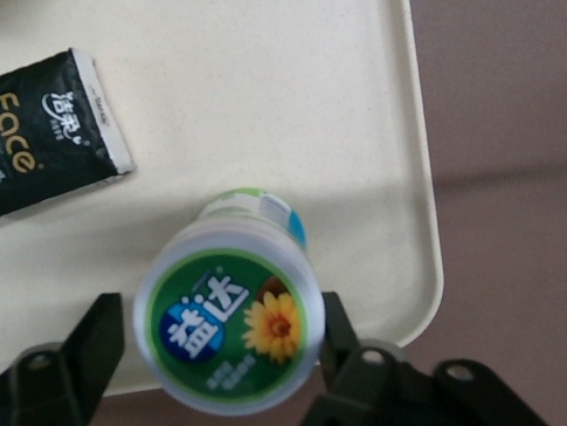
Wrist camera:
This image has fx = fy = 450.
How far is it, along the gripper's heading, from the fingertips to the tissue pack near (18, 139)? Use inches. The tissue pack near (18, 139) lies ahead of the gripper tips, along the gripper axis, by 1.1 in.
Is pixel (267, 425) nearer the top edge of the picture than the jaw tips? No.
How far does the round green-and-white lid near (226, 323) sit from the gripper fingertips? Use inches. The round green-and-white lid near (226, 323) is located 1.0 in from the end effector's fingertips.
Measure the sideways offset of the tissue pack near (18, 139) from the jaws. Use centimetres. I need to move sideways to line up with the tissue pack near (18, 139), and the move is 8.2 cm to the left.
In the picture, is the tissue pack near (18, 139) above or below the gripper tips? The tissue pack near (18, 139) appears above the gripper tips in the picture.
